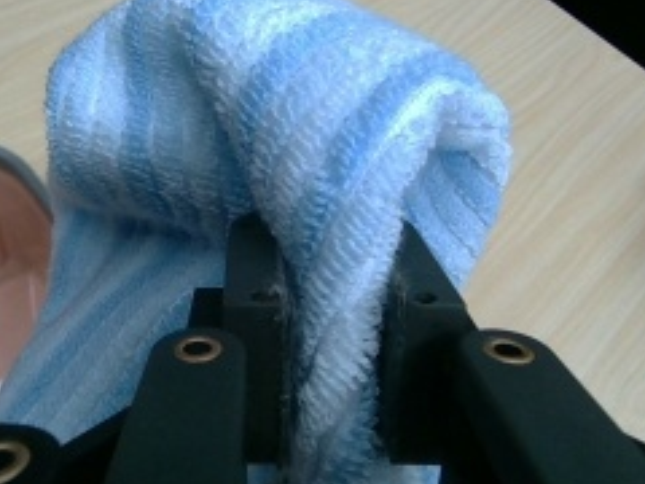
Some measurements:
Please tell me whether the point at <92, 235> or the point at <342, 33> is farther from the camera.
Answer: The point at <92, 235>.
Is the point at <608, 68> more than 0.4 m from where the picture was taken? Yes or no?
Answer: Yes.
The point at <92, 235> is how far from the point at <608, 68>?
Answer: 0.540 m.
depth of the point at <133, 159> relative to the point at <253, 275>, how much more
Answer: 0.027 m.
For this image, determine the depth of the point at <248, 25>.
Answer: 0.095 m.
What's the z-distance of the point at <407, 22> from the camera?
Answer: 0.514 m.
